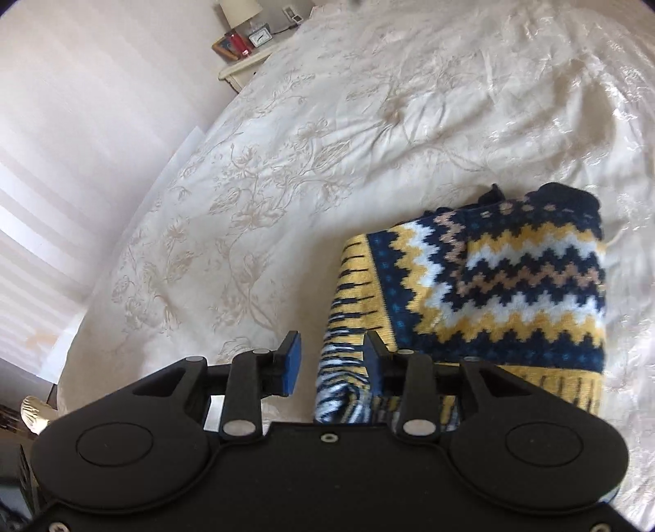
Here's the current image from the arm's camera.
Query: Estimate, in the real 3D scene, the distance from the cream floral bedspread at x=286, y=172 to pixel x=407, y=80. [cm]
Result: 24 cm
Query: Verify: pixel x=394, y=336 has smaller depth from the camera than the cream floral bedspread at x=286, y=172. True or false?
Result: true
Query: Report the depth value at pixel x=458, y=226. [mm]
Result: 230 mm
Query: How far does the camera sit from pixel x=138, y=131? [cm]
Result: 108 cm
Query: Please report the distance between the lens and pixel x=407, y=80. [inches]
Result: 16 in
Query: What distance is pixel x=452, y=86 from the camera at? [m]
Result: 0.36 m
